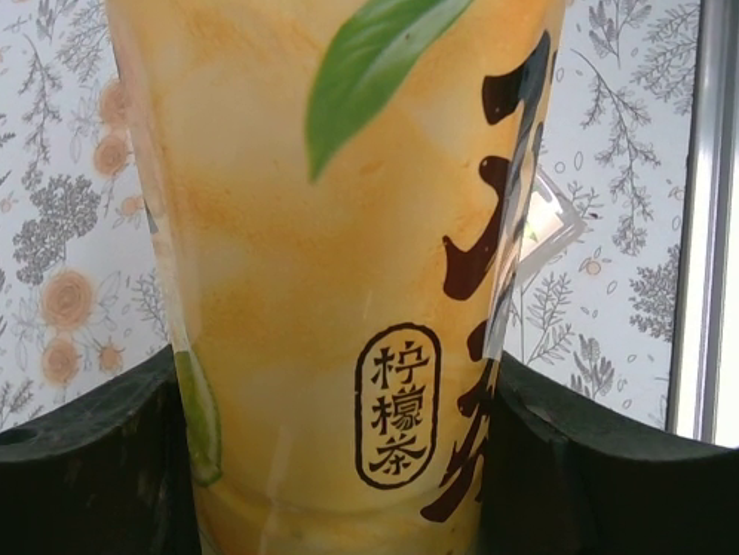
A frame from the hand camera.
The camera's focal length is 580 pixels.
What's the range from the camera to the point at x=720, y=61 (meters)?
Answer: approximately 0.345 m
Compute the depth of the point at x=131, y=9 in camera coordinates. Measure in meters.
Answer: approximately 0.061 m
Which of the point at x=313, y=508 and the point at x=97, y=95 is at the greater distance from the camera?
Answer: the point at x=97, y=95
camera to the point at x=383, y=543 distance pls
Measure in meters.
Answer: approximately 0.089 m
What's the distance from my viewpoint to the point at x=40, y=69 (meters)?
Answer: approximately 0.422 m
